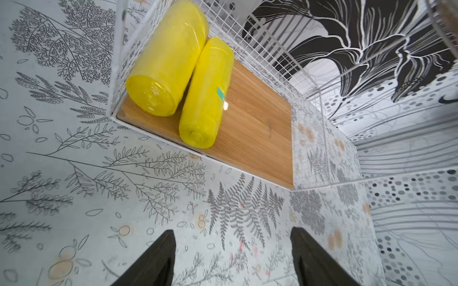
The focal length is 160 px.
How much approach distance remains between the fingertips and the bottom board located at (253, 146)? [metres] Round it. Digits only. 0.17
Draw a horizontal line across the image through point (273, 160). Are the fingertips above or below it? below
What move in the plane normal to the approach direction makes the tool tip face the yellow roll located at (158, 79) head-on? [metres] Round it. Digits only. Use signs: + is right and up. (-0.07, 0.07)
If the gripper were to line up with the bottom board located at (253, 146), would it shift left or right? right
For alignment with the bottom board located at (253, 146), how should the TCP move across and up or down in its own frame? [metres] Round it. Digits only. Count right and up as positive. (0.04, -0.04)
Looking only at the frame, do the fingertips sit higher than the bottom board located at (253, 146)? no
